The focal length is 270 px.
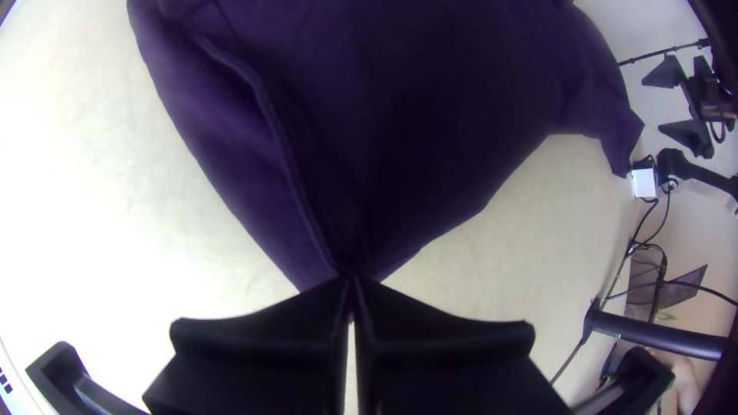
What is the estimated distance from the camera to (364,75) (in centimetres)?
14.1

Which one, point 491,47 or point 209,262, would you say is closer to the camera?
point 209,262

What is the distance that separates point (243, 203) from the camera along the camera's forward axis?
0.114 meters

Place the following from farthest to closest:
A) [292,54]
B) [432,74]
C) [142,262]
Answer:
1. [432,74]
2. [292,54]
3. [142,262]

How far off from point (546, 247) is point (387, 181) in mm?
153

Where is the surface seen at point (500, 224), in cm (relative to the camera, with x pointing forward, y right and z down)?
(15.6, 9.9, 0.8)

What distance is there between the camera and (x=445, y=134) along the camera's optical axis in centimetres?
15.6

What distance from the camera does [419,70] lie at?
0.504 feet

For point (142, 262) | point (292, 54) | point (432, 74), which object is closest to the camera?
point (142, 262)

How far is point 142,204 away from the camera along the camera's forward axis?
100mm

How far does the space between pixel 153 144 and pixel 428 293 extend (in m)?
0.166

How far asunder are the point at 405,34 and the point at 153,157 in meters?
0.170

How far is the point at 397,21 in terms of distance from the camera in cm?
14.5

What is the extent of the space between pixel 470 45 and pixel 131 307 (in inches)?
11.29

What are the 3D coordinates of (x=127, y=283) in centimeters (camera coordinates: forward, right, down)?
(9.6, -11.3, 3.6)

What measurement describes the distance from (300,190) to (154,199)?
0.073 meters

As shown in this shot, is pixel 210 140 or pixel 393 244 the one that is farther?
pixel 393 244

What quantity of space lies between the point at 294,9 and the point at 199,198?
117mm

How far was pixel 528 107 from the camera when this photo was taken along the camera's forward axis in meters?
0.176

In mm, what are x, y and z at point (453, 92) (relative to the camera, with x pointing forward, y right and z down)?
(161, 72, -84)

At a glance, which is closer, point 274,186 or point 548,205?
point 274,186

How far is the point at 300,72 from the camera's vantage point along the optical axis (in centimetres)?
12.7

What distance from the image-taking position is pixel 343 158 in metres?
0.137
